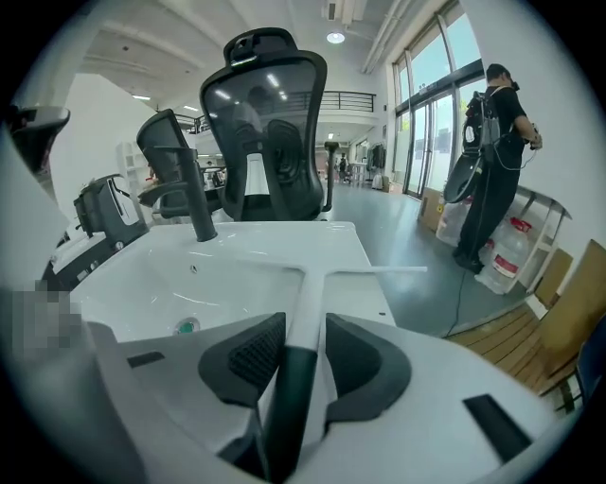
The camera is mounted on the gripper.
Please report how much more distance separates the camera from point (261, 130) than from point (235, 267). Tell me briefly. About 26.5 centimeters.
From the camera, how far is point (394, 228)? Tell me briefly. Its depth is about 156.5 centimeters.
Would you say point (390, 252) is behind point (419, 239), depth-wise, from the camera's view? Nope.
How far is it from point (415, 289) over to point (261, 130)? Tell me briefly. Approximately 119.7 centimeters.
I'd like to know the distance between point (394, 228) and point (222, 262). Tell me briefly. Looks like 183.7 centimeters.
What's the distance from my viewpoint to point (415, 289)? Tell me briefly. About 76.5 centimeters.
